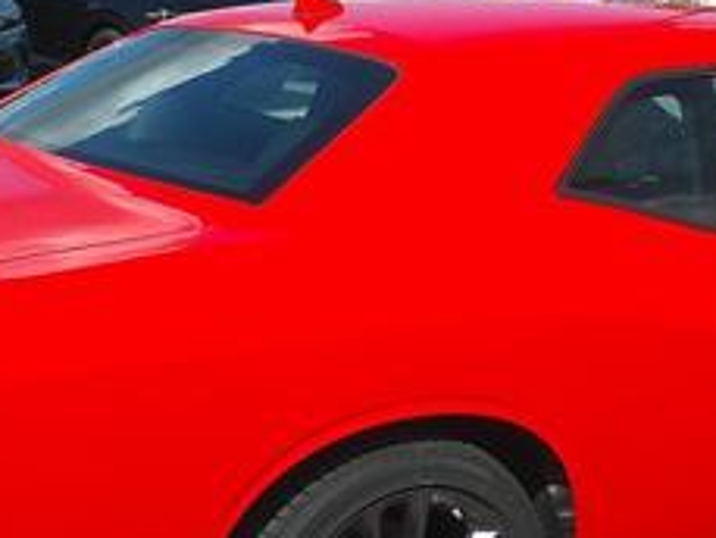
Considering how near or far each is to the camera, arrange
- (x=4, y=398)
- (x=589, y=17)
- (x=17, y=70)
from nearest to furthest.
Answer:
(x=4, y=398) < (x=589, y=17) < (x=17, y=70)

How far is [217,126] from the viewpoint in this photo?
372 cm

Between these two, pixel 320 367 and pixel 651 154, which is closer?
pixel 320 367

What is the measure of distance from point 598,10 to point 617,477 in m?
1.18

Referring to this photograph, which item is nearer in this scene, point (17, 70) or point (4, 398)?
point (4, 398)

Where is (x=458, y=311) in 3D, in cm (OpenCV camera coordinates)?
(19, 8, 319)

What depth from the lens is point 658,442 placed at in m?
3.50

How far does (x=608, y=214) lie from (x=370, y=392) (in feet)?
2.40

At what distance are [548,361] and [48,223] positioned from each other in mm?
981

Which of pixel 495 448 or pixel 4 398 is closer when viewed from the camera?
pixel 4 398

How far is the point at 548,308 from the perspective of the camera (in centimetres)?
331

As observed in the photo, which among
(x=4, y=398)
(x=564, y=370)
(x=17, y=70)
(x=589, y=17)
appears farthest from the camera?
(x=17, y=70)

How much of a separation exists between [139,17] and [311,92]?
11.8 m

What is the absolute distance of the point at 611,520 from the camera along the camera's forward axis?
3.48m

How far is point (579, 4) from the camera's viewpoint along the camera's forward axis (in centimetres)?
422

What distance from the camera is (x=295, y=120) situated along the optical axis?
354 cm

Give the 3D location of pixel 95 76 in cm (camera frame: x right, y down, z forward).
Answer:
(-65, -48, 437)

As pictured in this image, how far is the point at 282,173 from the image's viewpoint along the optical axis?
10.9ft

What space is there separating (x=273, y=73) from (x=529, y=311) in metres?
0.91

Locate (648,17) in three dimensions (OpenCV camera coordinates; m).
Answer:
(0.67, -0.58, 3.96)

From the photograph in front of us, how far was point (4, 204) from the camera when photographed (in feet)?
11.2

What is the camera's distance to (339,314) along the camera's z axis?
3048mm

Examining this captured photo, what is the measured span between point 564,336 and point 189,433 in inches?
32.6
